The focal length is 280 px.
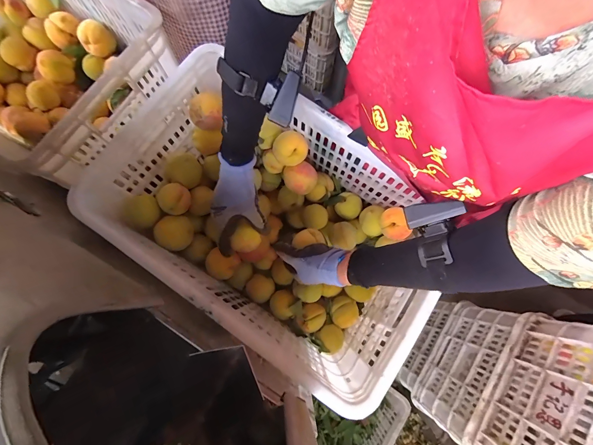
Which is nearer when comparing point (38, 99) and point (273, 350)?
point (273, 350)

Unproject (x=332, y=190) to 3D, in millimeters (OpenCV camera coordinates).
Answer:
(77, -69, 614)

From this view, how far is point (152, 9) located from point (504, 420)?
1020 millimetres

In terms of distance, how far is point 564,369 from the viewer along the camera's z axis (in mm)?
516

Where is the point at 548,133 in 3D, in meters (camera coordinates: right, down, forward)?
(0.138, -0.049, 0.155)

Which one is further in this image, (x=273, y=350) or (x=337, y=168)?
(x=337, y=168)

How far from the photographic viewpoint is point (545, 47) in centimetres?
15.0

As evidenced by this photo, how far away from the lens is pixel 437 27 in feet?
0.601

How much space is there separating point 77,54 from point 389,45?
805mm

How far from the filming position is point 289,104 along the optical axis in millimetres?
384

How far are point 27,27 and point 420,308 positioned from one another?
100.3 cm

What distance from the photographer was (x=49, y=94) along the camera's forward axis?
648mm

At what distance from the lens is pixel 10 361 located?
0.420ft

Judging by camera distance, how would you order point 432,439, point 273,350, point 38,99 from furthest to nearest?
point 432,439 → point 38,99 → point 273,350

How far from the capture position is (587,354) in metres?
0.494

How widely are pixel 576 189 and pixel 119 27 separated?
2.716 ft

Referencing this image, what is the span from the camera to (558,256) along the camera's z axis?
0.716 ft

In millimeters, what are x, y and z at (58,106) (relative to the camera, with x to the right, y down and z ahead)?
(-565, -277, 674)

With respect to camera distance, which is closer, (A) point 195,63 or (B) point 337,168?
(A) point 195,63

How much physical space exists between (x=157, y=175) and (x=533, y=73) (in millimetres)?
565

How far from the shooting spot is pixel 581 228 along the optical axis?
0.642ft

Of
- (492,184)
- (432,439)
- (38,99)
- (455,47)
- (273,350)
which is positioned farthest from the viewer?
(432,439)

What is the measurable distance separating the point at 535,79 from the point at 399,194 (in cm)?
34.5
